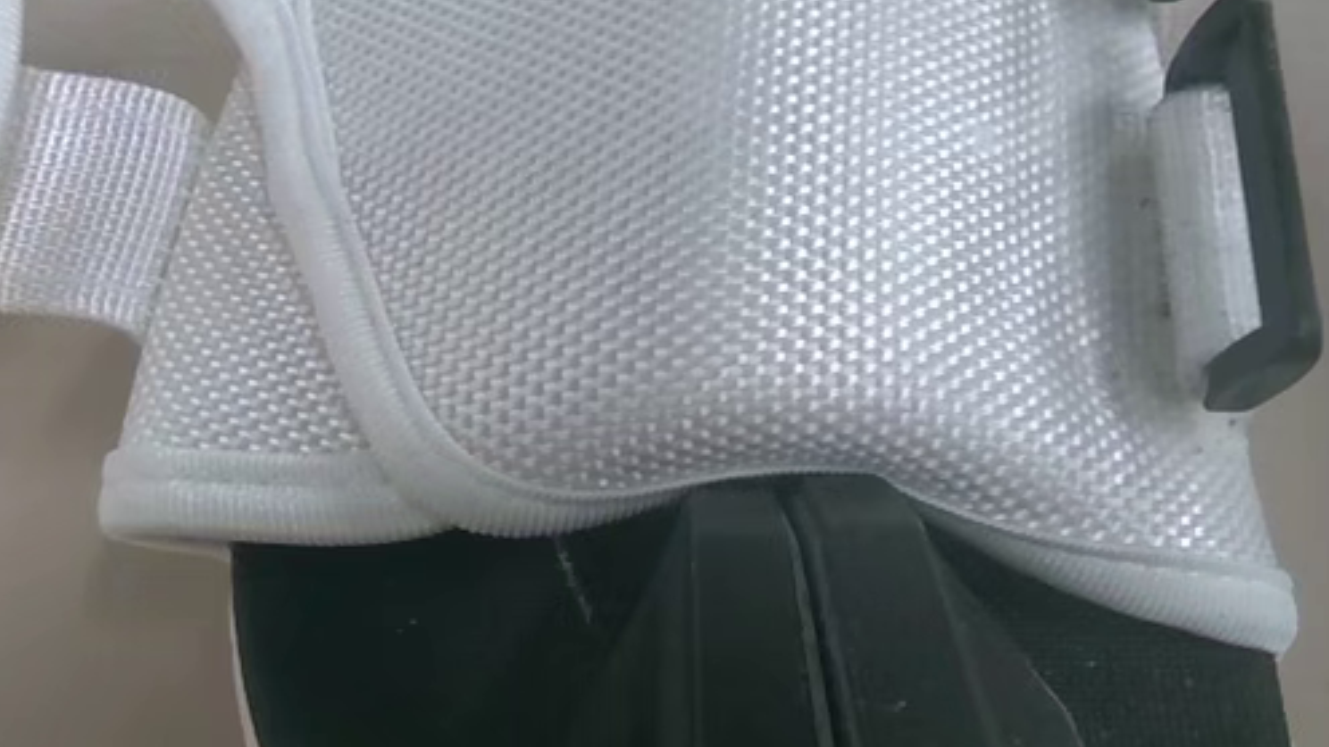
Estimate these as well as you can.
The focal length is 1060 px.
(1) The white strap at column 81, row 220 — how wide is it in reality?
Solution: 1.8 cm
(2) What's the depth of the white strap at column 81, row 220 in this frame?
Solution: 10.7 cm
(3) longest dimension the white strap at column 81, row 220
Solution: 2.6 cm
